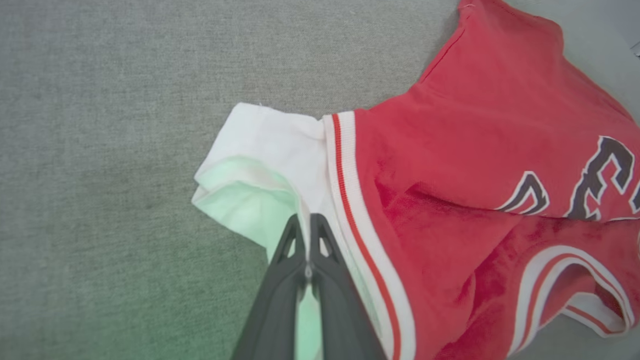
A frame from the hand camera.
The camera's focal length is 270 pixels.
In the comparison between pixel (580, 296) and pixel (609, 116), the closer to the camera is pixel (580, 296).
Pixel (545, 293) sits 0.142 meters from the camera.
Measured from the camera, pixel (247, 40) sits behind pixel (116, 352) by 0.065 meters.
